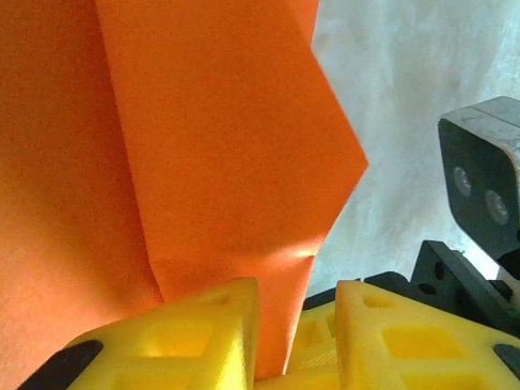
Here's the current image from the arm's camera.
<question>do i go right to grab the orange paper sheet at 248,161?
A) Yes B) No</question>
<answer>B)</answer>
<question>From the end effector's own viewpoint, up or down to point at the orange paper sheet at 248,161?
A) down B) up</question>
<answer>B)</answer>
